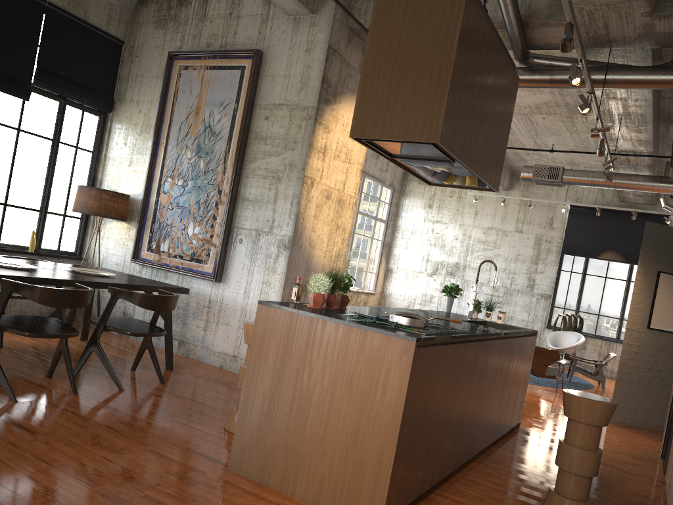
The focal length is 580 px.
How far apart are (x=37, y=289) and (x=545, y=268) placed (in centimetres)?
1436

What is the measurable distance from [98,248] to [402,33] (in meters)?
6.15

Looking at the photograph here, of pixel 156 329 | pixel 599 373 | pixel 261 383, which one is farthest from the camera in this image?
pixel 599 373

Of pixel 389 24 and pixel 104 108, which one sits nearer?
pixel 389 24

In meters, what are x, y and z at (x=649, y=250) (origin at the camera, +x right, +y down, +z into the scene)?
(4.77, -0.32, 8.87)

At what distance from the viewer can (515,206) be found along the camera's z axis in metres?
17.0

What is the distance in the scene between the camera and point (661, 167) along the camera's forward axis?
13.7m

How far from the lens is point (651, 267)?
29.2 feet

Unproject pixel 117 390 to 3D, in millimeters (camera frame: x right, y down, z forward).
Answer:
(-2161, 1179, 5745)

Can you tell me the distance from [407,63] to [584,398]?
2.78 m

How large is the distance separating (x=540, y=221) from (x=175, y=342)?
39.5 feet

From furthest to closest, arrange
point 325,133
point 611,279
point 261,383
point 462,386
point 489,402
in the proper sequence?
point 611,279
point 325,133
point 489,402
point 462,386
point 261,383

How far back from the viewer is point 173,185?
325 inches

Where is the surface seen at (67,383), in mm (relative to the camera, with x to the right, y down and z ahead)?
(-2631, 1092, 5694)

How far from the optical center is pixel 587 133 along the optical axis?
40.0 feet

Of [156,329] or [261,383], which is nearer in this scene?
[261,383]

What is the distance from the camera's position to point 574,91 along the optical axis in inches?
392

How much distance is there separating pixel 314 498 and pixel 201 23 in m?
6.96

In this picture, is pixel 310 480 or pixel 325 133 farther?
pixel 325 133

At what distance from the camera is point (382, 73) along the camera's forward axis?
397 cm

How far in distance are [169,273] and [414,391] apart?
17.6 ft

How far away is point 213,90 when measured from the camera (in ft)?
26.4

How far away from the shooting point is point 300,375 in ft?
13.2
